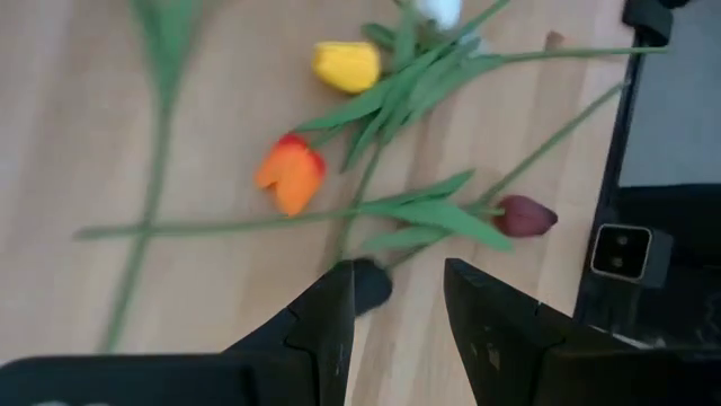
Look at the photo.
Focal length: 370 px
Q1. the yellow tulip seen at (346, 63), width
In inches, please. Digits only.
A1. 1.2

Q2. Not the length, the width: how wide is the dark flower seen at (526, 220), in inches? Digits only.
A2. 1.6

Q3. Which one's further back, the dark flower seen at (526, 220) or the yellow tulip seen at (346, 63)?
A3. dark flower

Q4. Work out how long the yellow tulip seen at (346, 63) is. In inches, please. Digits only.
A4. 1.7

